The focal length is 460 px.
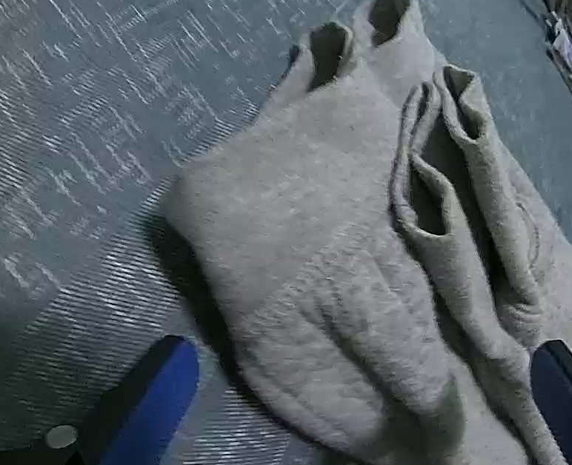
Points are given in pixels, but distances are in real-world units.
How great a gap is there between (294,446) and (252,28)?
0.555 feet

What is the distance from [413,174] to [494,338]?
6.4 centimetres

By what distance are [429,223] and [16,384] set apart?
0.409 feet

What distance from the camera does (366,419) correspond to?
135 millimetres

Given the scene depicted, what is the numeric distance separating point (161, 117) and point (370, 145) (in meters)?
0.07

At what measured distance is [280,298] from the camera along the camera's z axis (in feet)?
0.38

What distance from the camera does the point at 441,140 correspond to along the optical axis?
0.490 feet

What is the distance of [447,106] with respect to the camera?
15.3 centimetres

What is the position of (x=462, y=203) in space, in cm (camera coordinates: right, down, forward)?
(5.9, -1.0, 14.6)

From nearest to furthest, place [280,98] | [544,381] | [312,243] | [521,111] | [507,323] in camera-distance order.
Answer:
[544,381] → [312,243] → [507,323] → [280,98] → [521,111]

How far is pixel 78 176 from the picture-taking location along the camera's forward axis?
0.12m

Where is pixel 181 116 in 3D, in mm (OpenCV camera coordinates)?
(-37, -39, 153)

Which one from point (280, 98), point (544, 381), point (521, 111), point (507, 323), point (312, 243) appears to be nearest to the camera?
point (544, 381)

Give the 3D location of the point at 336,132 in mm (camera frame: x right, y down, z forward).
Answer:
(14, -29, 131)

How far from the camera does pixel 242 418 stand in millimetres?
136

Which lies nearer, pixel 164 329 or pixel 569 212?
pixel 164 329

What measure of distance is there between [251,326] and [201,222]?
0.096ft

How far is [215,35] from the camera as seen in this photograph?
174 mm

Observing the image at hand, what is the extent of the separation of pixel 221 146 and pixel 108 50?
0.06m

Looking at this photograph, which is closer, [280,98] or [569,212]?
[280,98]

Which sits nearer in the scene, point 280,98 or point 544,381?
point 544,381

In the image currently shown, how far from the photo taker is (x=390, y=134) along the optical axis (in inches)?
5.52

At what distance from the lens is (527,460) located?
0.16 m
